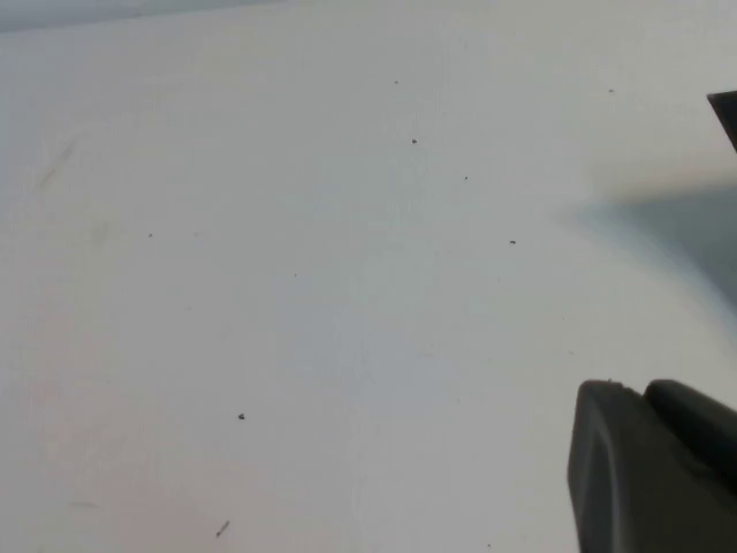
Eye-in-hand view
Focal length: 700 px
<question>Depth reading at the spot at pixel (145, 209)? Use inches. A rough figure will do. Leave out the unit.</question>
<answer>15</answer>
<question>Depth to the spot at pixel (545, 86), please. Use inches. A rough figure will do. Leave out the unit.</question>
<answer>19</answer>
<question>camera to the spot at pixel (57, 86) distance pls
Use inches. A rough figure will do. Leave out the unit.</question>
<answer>20</answer>
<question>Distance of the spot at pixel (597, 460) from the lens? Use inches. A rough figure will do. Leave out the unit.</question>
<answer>4</answer>
